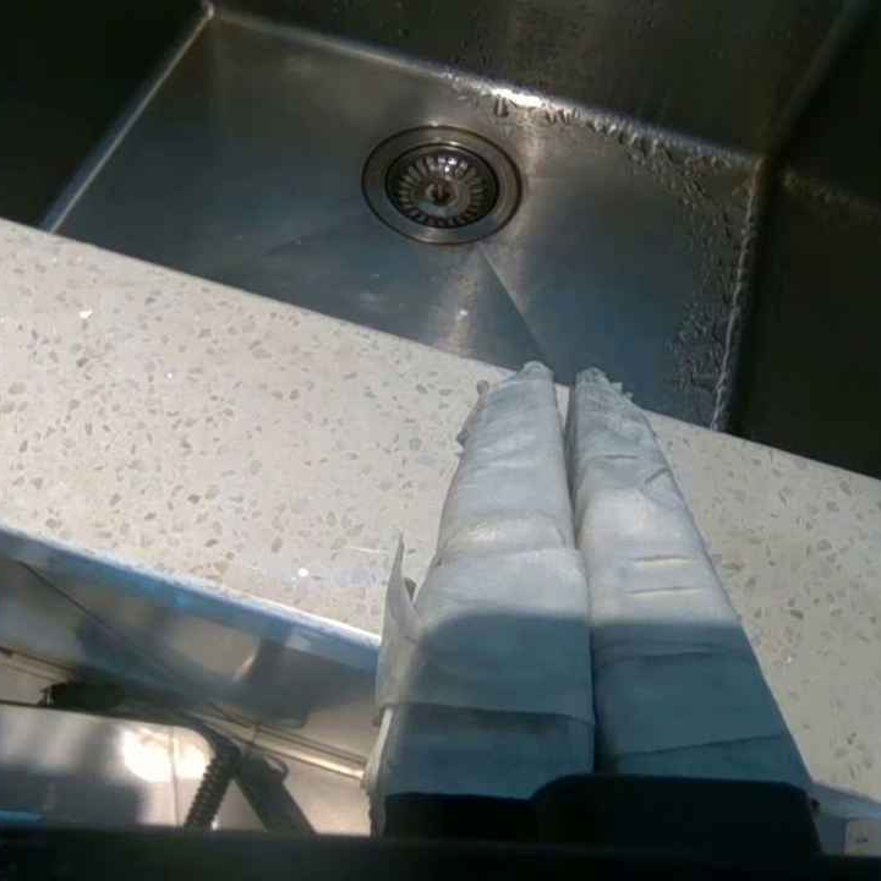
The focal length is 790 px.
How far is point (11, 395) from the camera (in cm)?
23.6
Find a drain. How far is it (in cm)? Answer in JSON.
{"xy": [442, 181], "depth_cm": 59.2}
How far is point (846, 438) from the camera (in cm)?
33.5
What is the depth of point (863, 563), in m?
0.234
